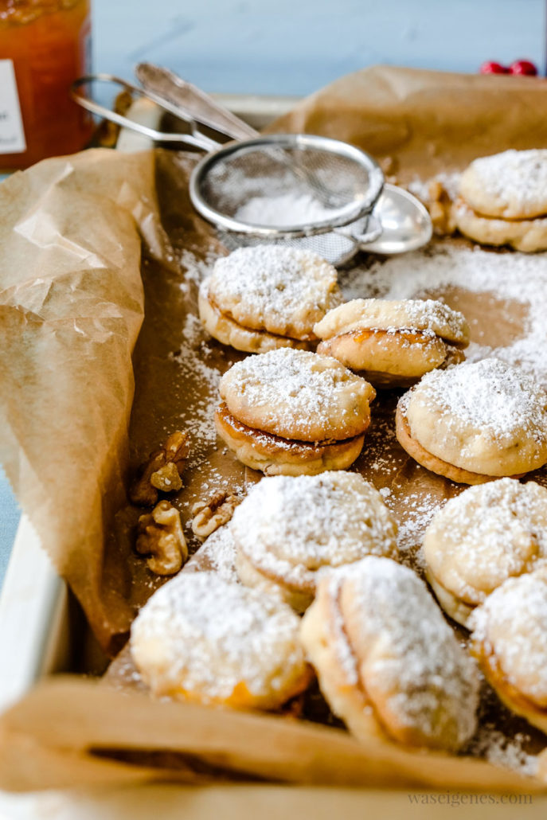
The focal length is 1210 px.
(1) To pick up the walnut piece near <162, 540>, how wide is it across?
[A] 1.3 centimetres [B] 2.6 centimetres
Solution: [A] 1.3 centimetres
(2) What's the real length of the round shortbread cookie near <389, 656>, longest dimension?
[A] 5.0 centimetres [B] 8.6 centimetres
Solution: [A] 5.0 centimetres
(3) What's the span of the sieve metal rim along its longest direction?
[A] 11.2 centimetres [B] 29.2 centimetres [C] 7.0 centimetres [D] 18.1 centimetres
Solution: [C] 7.0 centimetres
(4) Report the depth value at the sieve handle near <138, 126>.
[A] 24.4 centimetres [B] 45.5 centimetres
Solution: [B] 45.5 centimetres
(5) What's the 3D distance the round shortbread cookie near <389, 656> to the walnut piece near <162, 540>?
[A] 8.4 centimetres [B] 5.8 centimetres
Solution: [A] 8.4 centimetres
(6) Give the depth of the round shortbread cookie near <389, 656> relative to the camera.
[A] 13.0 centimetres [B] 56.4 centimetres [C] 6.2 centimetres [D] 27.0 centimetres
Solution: [D] 27.0 centimetres
